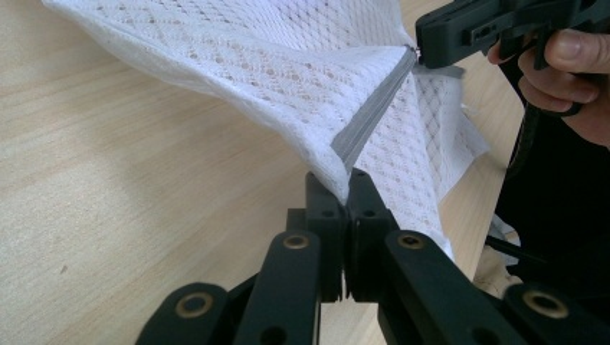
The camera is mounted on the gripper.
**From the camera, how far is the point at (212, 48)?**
~11.1 cm.

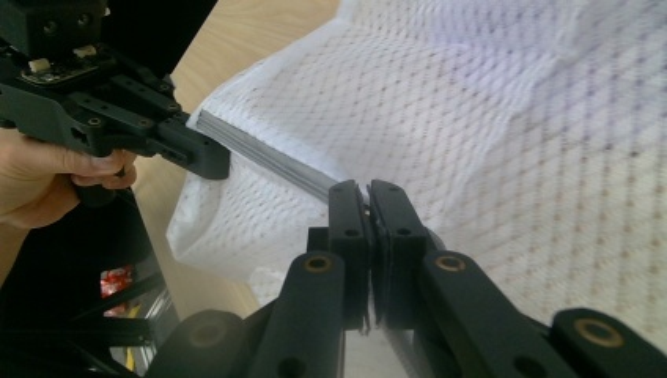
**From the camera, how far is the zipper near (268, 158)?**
~15.2 cm.

